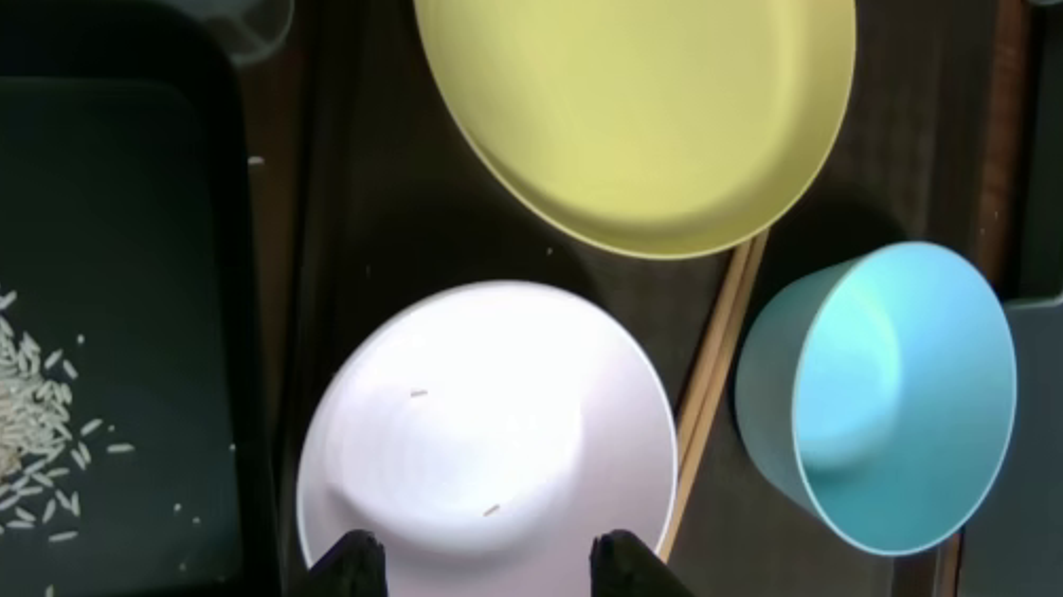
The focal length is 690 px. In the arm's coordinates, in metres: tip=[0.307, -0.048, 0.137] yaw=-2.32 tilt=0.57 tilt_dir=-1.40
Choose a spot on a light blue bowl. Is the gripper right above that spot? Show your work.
Light blue bowl: at (875, 365)
Spot straight below the gripper: (338, 431)
Offset right in the picture ~ 0.240 m
Offset up in the picture ~ 0.015 m
Picture right, in the arm's axes = (cos(yaw), sin(yaw)) = (cos(-2.32), sin(-2.32)) = (-0.681, -0.732)
Picture up, in the arm's axes = (-sin(yaw), cos(yaw)) = (0.732, -0.681)
Move = offset right * picture right + offset up * picture up = 0.240 * (-0.681, -0.732) + 0.015 * (0.732, -0.681) = (-0.152, -0.186) m
Goal = tip + move = (0.307, -0.048) + (-0.152, -0.186) = (0.155, -0.234) m
Length of the move = sqrt((-0.152)**2 + (-0.186)**2) = 0.240 m
Lined up (within 0.02 m)? 0.240 >= 0.02, so no
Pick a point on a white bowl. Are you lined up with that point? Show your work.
White bowl: at (490, 445)
Spot straight below the gripper: (338, 431)
Offset right in the picture ~ 0.058 m
Offset up in the picture ~ -0.011 m
Picture right, in the arm's axes = (cos(yaw), sin(yaw)) = (cos(-2.32), sin(-2.32)) = (-0.681, -0.732)
Picture up, in the arm's axes = (-sin(yaw), cos(yaw)) = (0.732, -0.681)
Move = offset right * picture right + offset up * picture up = 0.058 * (-0.681, -0.732) + (-0.011) * (0.732, -0.681) = (-0.048, -0.035) m
Goal = tip + move = (0.307, -0.048) + (-0.048, -0.035) = (0.259, -0.083) m
Length of the move = sqrt((-0.048)**2 + (-0.035)**2) = 0.059 m
Lined up (within 0.02 m)? 0.059 >= 0.02, so no
